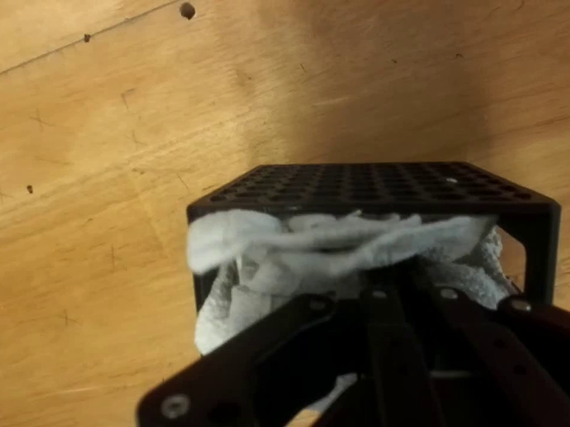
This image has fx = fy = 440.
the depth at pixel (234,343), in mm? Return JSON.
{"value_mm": 104}

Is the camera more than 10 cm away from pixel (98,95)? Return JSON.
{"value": true}

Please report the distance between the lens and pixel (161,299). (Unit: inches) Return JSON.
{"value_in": 12.9}

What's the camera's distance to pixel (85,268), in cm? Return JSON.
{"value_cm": 33.1}

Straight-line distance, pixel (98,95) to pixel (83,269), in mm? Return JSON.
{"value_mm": 127}

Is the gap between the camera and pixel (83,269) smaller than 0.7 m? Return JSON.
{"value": true}

